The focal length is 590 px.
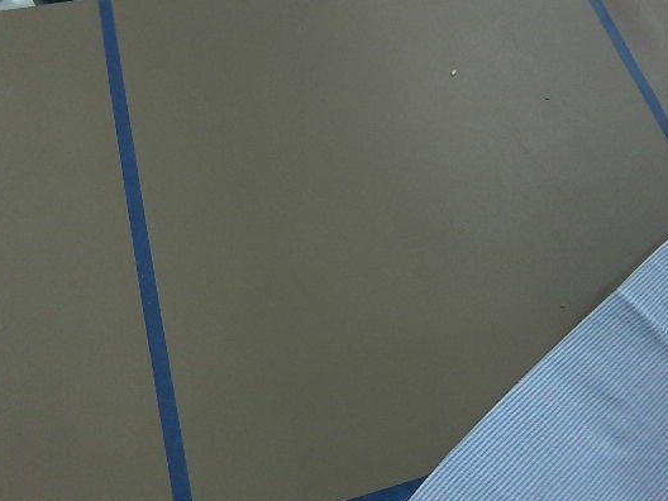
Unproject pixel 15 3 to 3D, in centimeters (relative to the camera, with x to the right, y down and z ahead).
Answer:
(-30.3, -23.6, 56.5)

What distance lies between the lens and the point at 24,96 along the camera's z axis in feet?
1.367

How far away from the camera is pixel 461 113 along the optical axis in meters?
0.440

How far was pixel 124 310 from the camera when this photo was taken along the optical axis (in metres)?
0.364

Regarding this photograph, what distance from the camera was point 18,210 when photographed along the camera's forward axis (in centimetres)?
38.4

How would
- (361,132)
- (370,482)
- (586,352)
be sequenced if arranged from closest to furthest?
(370,482) < (586,352) < (361,132)

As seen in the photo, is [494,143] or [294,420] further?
[494,143]

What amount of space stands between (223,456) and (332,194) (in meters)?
0.181

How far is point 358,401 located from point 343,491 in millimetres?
51

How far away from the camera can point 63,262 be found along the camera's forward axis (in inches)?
14.67

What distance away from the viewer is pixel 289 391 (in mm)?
352

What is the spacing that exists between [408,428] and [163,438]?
0.463 feet

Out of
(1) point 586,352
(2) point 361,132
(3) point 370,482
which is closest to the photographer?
(3) point 370,482

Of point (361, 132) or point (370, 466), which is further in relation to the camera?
point (361, 132)

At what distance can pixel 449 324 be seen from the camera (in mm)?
376

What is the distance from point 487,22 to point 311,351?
30.8 cm

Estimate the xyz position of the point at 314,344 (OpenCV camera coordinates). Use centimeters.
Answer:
(-1.2, 5.8, 36.5)

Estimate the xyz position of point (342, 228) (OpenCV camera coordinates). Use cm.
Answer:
(0.6, -1.5, 39.7)

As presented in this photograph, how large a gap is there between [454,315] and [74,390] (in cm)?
23.4

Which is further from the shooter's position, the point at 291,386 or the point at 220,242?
the point at 220,242

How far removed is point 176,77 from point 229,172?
8.9 centimetres

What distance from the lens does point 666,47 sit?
1.586 ft

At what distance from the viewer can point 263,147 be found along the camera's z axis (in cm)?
41.6
